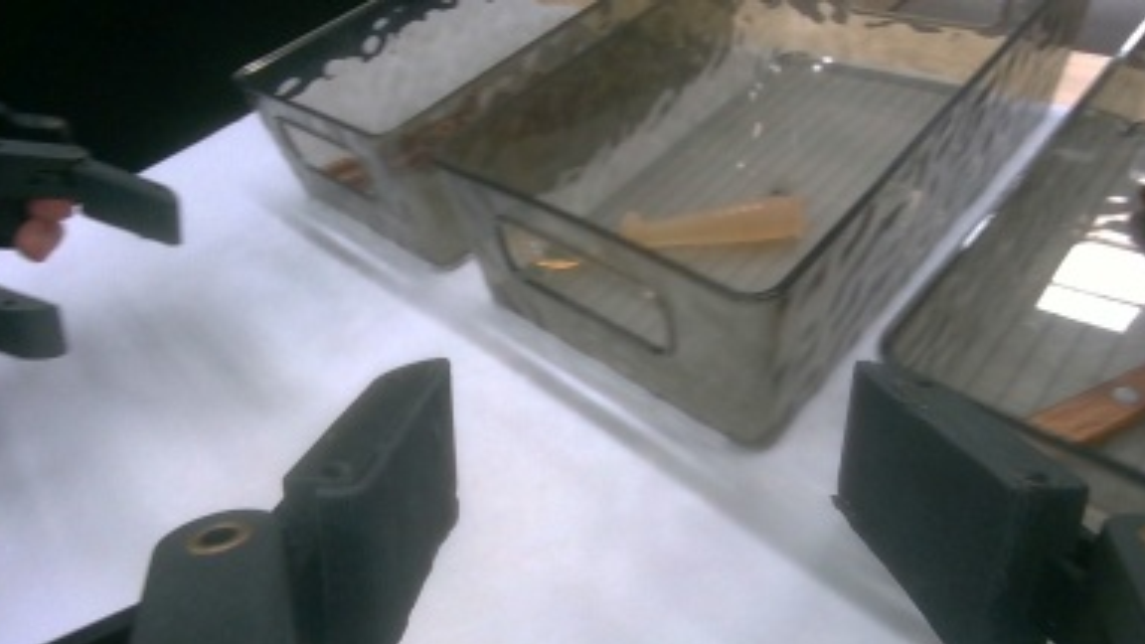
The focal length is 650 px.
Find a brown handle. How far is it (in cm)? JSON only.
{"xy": [1101, 409], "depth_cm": 19.7}
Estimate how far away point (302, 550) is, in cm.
6.4
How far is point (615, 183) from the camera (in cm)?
33.7
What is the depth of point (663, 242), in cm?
29.5
